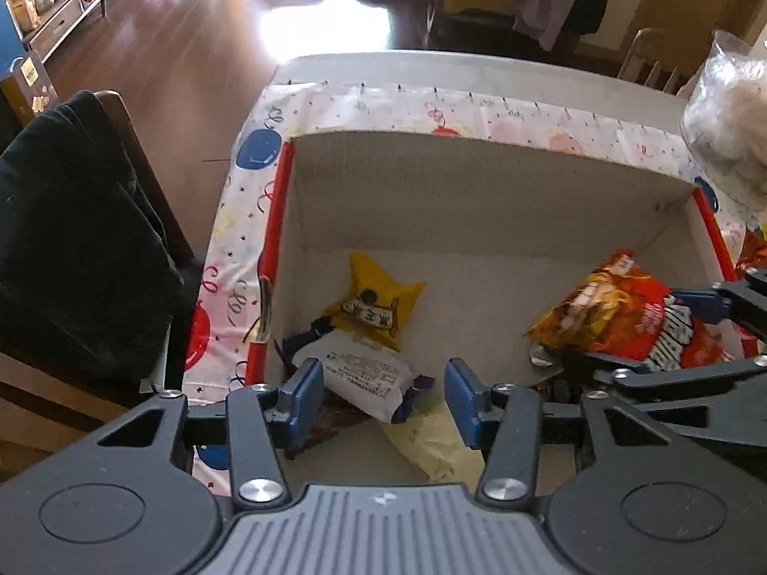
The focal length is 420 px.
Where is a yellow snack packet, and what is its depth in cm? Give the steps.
Location: (377, 305)
Edges: (361, 332), (385, 271)
Apparent size = √((385 − 361)² + (332 − 271)²) = 66 px
Physical size ≈ 4.1 cm
Distance from the camera = focal length × physical size ÷ apparent size = 420 × 4.1 ÷ 66 = 26.1 cm
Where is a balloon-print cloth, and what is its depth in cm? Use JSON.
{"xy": [427, 111], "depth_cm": 39.0}
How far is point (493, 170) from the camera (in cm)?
23.7
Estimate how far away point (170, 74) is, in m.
1.599
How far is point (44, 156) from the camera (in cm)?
31.5
